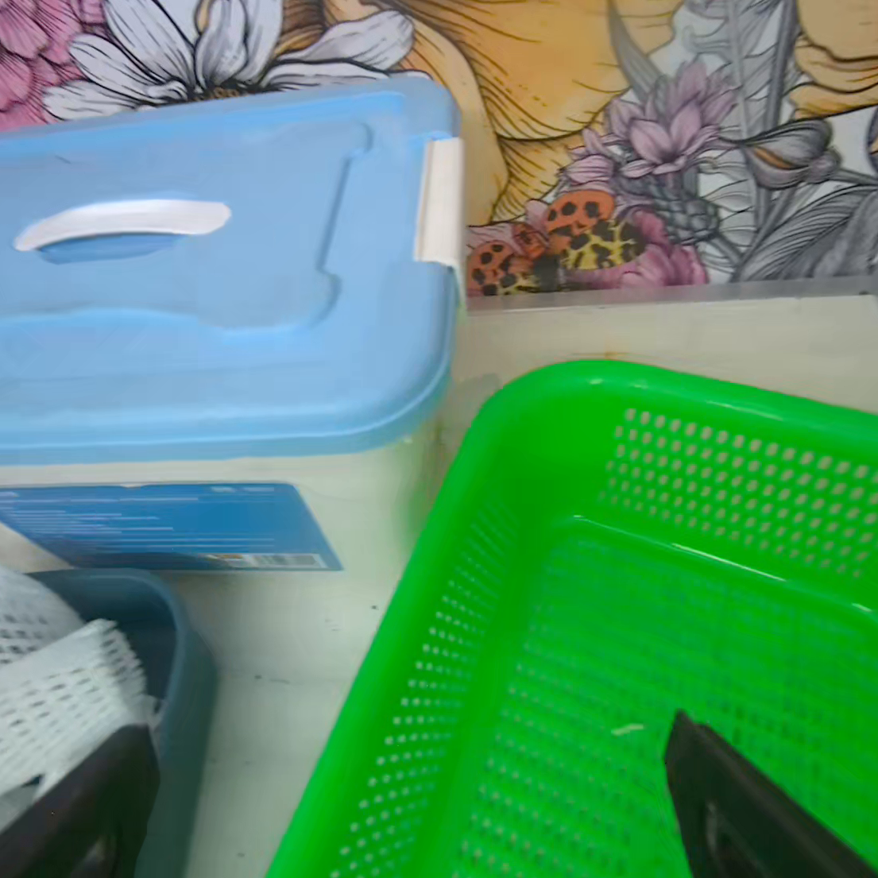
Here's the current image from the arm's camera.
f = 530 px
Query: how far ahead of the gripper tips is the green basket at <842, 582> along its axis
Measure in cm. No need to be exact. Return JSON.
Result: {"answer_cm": 16}
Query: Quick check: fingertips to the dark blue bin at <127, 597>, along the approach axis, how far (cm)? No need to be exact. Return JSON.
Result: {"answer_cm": 18}
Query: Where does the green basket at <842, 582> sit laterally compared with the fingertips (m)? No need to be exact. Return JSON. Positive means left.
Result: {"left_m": -0.23}
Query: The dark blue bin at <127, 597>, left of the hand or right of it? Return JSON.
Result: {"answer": "left"}
